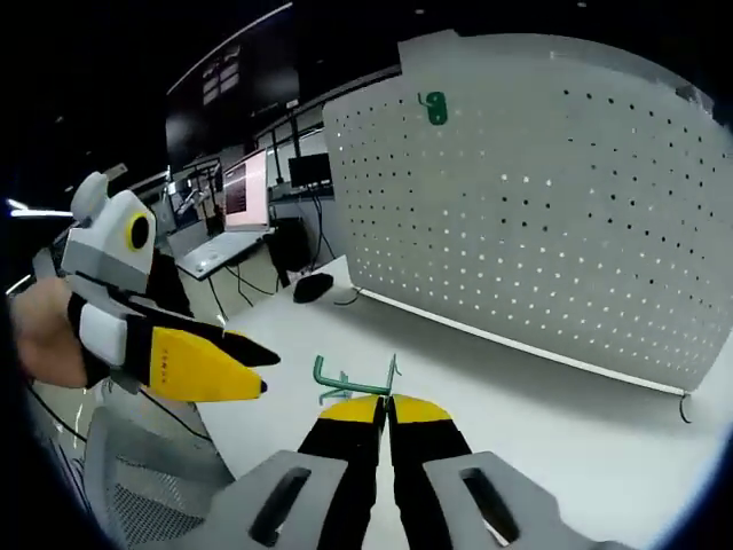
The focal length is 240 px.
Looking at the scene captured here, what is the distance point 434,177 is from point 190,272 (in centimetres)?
61.5

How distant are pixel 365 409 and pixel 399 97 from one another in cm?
33.6

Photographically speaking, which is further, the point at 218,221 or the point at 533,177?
the point at 218,221

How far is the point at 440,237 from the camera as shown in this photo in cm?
31.8

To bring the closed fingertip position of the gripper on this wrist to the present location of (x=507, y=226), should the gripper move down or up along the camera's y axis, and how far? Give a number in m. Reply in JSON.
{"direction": "up", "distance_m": 0.119}

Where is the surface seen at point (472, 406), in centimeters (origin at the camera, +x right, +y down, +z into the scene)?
(10.8, 14.6, 24.1)

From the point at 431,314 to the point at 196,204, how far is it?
4.507 metres

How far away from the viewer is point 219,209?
361.5 cm

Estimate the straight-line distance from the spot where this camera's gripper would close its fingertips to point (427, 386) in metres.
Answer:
0.177

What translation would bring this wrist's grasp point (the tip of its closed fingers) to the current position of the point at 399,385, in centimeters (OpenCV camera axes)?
(1.3, 7.8, 16.0)

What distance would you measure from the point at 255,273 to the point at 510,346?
2.847 m

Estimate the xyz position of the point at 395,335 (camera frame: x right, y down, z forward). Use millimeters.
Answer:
(25, 85, 374)

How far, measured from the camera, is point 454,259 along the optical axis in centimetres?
31.9

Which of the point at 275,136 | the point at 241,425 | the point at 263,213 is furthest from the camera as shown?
the point at 275,136

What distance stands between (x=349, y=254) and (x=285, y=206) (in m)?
2.396

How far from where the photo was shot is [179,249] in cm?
283.1

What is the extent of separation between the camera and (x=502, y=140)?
0.669 ft

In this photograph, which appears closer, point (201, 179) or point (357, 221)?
point (357, 221)

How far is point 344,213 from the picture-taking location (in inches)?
16.78

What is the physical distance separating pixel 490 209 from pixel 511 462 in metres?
0.282

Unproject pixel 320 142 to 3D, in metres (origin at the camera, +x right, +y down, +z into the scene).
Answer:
(-1.193, -2.750, 4.147)

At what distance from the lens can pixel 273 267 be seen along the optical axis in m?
2.669

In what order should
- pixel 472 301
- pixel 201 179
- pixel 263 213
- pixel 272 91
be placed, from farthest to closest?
pixel 201 179, pixel 263 213, pixel 272 91, pixel 472 301

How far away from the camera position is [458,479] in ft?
0.143

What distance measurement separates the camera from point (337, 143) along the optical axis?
14.06 inches

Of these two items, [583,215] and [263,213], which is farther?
[263,213]

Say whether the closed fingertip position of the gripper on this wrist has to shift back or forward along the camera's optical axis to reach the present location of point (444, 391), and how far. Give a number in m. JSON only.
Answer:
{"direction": "forward", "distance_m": 0.141}
